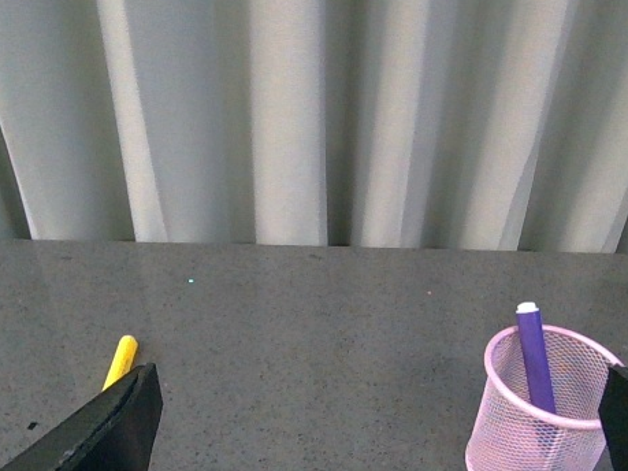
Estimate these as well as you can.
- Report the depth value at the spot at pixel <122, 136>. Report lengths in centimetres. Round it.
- 60 cm
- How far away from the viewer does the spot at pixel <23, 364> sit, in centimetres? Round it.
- 46 cm
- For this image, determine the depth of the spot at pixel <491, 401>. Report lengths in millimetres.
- 333 mm
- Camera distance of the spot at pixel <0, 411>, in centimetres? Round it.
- 42 cm
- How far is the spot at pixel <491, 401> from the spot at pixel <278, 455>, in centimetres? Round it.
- 16 cm
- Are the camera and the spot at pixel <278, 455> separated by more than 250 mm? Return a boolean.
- true
